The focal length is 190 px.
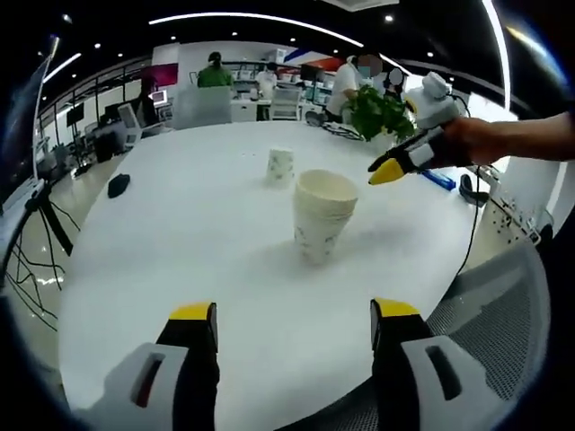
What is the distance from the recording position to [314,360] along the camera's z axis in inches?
6.11

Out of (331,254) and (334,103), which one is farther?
(334,103)

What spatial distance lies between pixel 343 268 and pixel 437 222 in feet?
1.09

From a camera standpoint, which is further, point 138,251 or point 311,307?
point 138,251

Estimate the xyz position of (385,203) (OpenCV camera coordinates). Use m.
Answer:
(0.227, -0.026, 0.421)

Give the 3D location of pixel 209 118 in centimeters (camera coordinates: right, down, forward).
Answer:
(-65.0, -75.1, 125.6)

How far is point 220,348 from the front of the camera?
0.15 metres

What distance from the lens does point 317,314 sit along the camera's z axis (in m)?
0.20

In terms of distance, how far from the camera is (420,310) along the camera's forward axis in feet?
0.66

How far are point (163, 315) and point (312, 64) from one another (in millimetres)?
6120

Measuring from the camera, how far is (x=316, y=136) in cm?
86.6

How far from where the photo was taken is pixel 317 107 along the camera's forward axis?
2885mm

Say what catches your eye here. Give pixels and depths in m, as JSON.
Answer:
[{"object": "white table", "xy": [180, 260], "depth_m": 0.237}]

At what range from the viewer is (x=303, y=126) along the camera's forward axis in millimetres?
1067

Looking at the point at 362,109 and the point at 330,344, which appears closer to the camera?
the point at 330,344

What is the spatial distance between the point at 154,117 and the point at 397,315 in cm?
232.1

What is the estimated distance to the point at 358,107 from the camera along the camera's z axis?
2.258 feet

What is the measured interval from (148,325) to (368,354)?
0.26 metres
